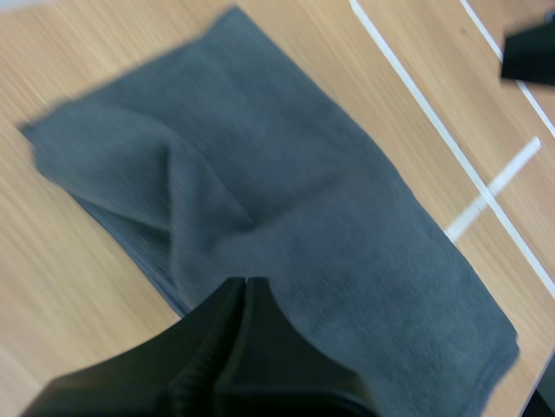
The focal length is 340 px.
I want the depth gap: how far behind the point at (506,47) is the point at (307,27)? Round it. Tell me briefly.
It's 14 cm deeper.
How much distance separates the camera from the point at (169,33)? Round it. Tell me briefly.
Depth: 24 cm.
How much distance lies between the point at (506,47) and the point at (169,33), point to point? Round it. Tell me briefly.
~21 cm
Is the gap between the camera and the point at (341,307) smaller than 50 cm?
Yes.
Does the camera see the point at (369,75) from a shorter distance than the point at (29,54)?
No.
